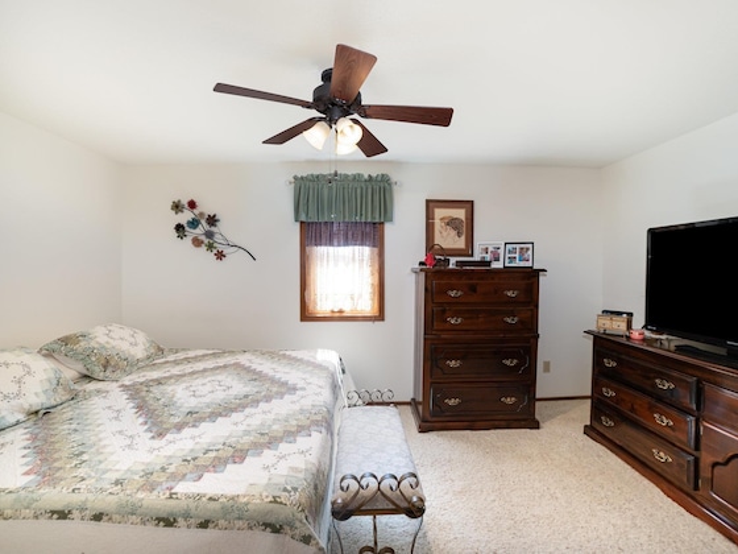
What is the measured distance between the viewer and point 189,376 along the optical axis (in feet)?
7.32

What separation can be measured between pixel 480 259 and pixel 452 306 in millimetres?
661

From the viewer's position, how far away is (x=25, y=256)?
245 centimetres

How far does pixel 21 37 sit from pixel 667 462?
160 inches

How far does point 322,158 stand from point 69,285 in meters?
2.36

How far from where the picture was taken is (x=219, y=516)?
105 centimetres

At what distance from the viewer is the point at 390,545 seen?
1.67 meters

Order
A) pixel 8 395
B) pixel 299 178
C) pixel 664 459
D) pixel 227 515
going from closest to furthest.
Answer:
pixel 227 515
pixel 8 395
pixel 664 459
pixel 299 178

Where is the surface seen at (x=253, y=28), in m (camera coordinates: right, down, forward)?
(-0.49, -1.07, 1.46)

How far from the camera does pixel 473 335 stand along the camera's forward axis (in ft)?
9.24

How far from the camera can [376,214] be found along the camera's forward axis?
3241 mm

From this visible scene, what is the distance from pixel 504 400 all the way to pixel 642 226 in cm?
196

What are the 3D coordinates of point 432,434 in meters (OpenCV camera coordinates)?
(0.54, 1.31, 2.77)

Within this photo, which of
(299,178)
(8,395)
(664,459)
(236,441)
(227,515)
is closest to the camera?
(227,515)

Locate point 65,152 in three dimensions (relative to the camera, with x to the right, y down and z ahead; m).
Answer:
(-2.41, -0.99, 2.75)

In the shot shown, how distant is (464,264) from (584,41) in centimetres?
176

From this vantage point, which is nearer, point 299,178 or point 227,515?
point 227,515

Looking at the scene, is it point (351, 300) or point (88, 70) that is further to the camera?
point (351, 300)

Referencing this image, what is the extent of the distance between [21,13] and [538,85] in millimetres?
2402

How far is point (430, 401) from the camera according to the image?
282 centimetres

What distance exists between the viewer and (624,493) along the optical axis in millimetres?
2021

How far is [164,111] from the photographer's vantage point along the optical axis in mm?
2242
